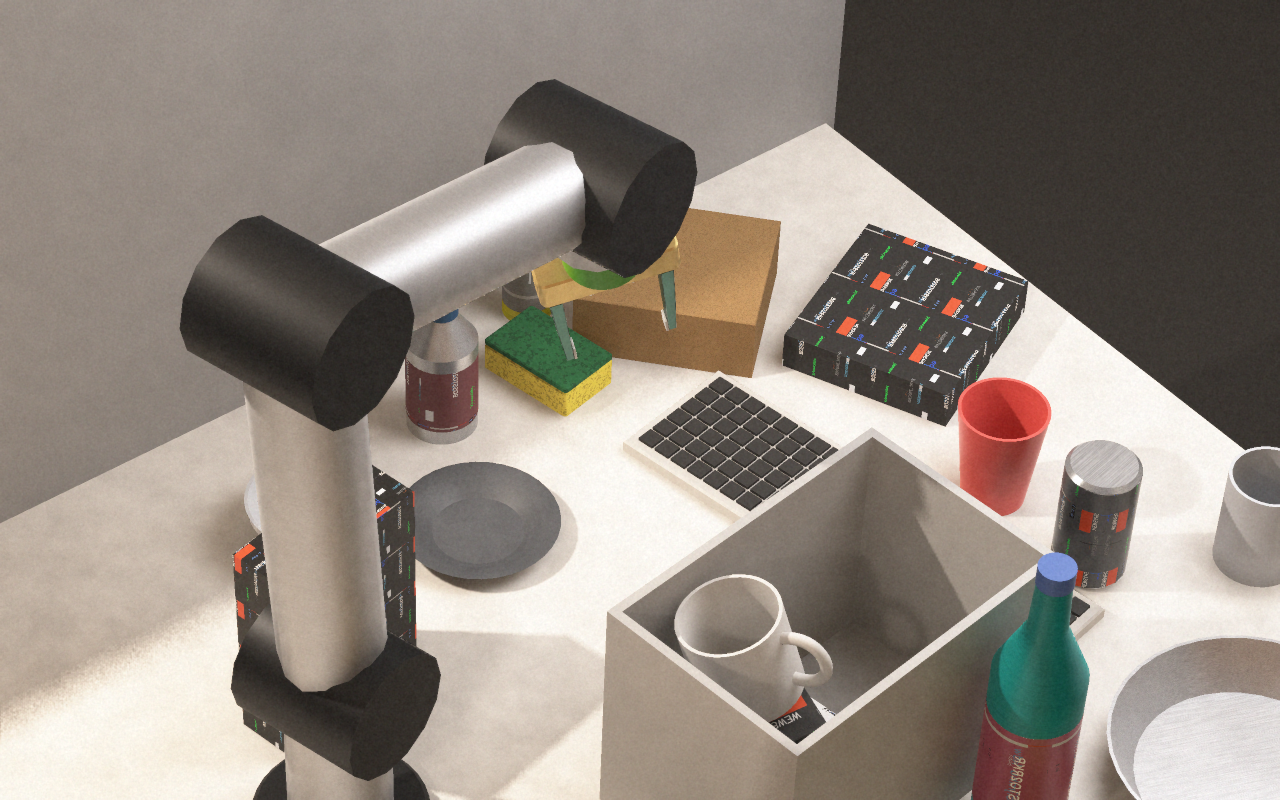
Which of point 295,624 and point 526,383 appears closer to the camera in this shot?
point 295,624

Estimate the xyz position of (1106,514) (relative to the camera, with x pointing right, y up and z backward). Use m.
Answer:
(0.392, -0.096, -2.946)

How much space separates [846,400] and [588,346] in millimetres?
239

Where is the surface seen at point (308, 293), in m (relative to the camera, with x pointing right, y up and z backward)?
(-0.220, 0.071, -2.329)

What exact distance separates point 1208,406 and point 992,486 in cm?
116.2

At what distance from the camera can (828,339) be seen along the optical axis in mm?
3177

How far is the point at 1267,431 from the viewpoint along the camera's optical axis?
4.115m

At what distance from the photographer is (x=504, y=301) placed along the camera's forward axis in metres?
3.233

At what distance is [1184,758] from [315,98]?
2.998 ft

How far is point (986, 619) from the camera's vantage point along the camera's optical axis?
2691mm

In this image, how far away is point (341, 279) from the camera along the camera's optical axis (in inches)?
92.03

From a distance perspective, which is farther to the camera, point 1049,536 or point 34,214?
point 1049,536

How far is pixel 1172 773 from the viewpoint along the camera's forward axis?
112.53 inches

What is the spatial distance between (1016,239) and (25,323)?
5.751 feet

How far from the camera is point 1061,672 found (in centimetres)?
265.3

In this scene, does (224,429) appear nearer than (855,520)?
No

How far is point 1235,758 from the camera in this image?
113.09 inches
